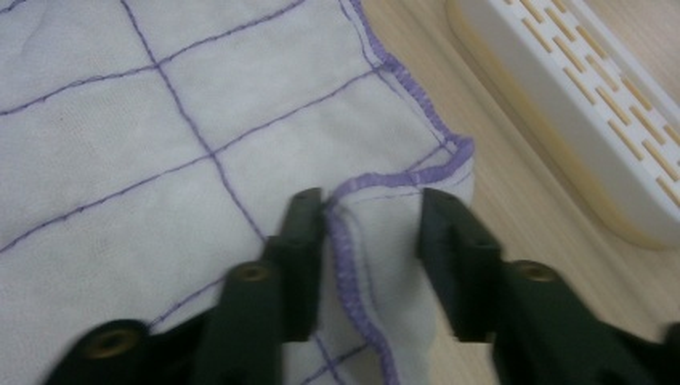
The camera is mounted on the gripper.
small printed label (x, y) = small printed label not found
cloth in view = yes
